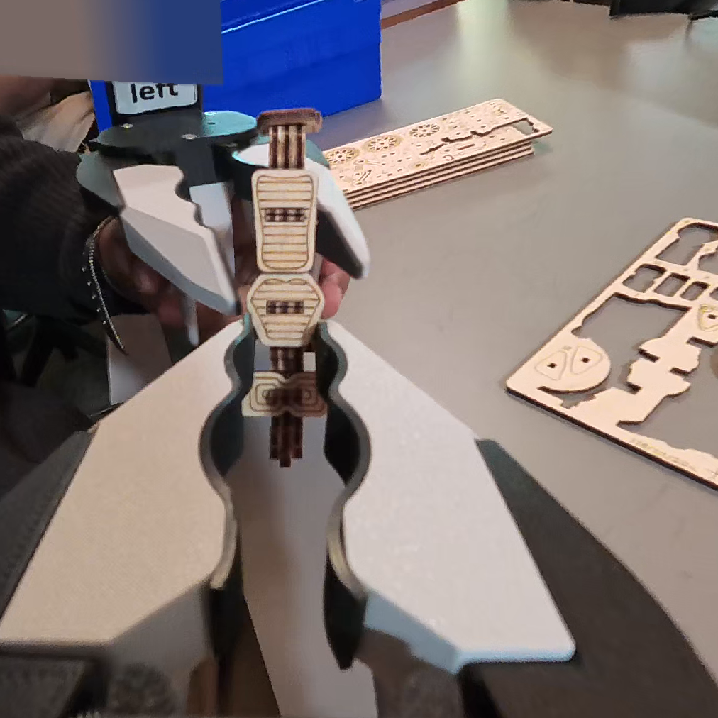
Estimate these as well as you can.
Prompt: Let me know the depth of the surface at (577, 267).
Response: The surface at (577, 267) sits about 13.1 inches away.

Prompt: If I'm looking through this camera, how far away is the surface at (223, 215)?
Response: It's roughly 10.0 inches from the lens.

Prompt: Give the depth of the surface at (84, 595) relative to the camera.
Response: Depth: 2.5 inches.

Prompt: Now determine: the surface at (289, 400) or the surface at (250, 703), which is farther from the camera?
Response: My answer is the surface at (250, 703).

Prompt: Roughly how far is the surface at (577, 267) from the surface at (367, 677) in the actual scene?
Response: Roughly 9.5 inches in a straight line.

